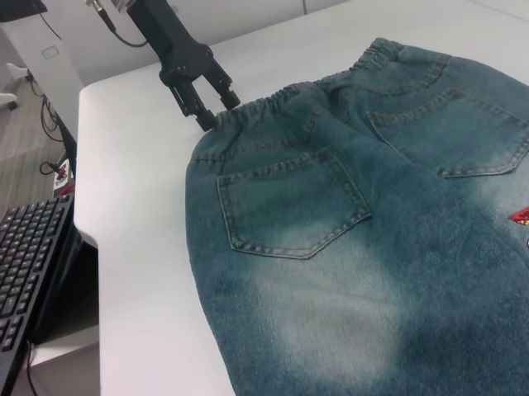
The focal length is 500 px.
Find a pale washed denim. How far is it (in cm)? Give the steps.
Position in the image: (359, 253)
Edges: (187, 217), (508, 217)
Size in pixels = 508 - 187 = 321 px
Actual size ≈ 26.6 cm
Depth = focal length × actual size / size in pixels = 500 × 26.6 / 321 = 41.4 cm
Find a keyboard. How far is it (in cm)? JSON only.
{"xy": [30, 227], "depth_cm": 88.4}
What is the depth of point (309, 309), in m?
0.346
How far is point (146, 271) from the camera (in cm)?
41.9
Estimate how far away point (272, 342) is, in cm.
33.2
